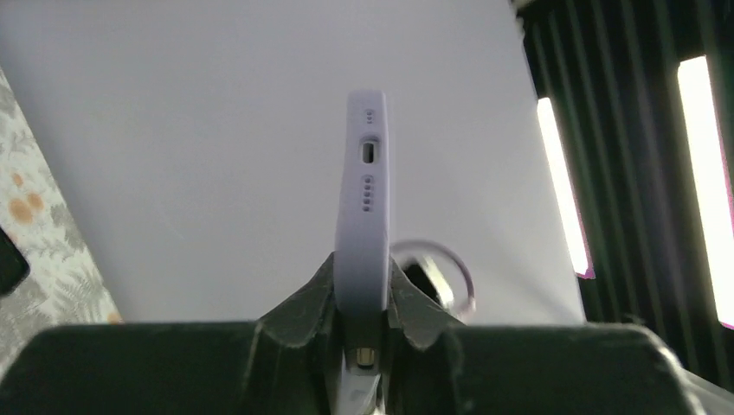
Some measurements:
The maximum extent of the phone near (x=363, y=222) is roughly 8.5 cm.
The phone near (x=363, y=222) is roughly 1.2 cm across.
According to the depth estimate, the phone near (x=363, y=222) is 9.1 cm from the camera.
